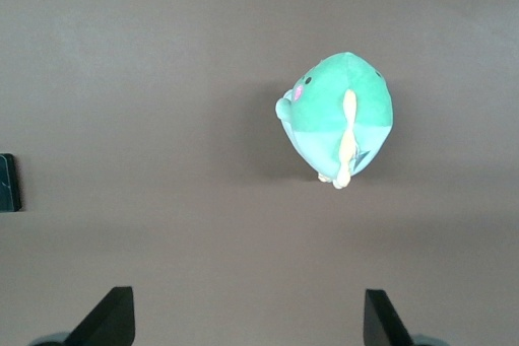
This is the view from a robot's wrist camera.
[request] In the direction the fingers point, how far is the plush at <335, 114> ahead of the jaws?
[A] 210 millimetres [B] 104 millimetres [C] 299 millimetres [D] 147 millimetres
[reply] A
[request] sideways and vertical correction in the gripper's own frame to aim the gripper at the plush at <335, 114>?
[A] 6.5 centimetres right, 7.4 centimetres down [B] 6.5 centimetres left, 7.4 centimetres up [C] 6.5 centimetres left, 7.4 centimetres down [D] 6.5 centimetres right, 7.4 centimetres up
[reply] D
